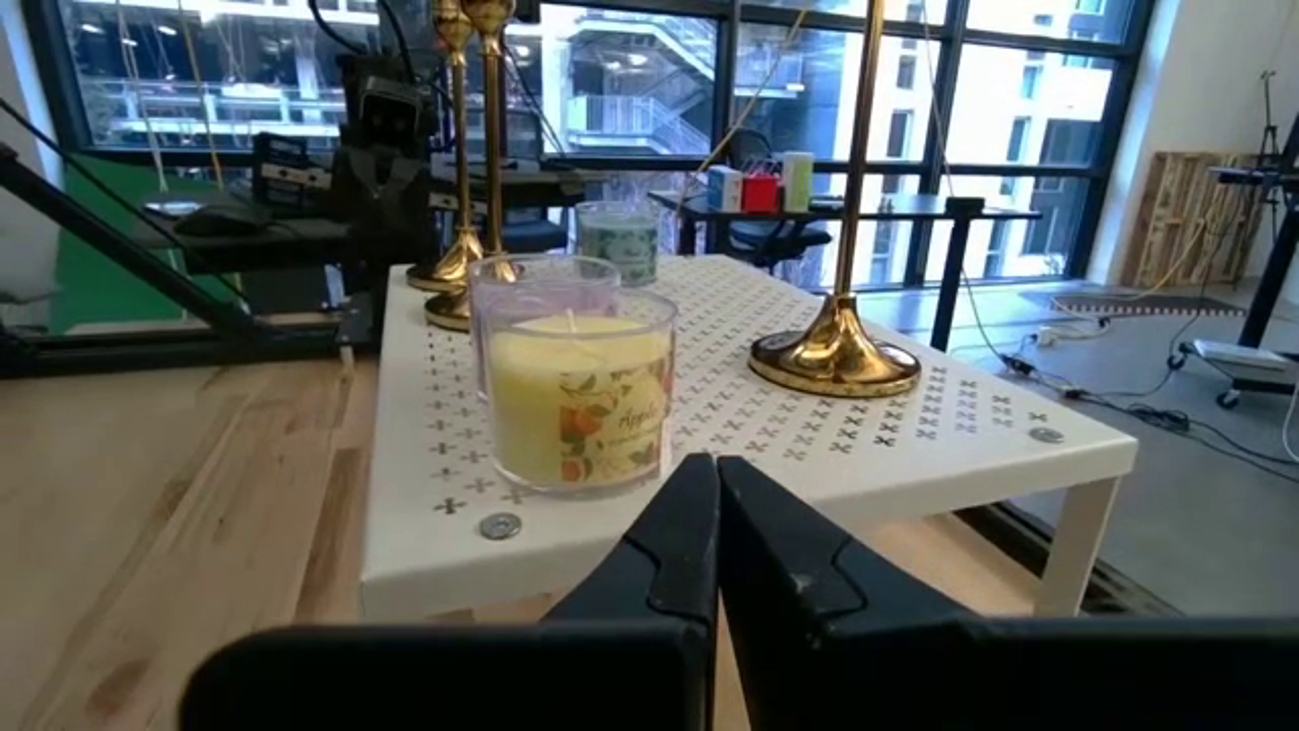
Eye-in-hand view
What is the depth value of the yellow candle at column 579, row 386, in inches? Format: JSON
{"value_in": 6.1}
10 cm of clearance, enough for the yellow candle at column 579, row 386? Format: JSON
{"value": true}
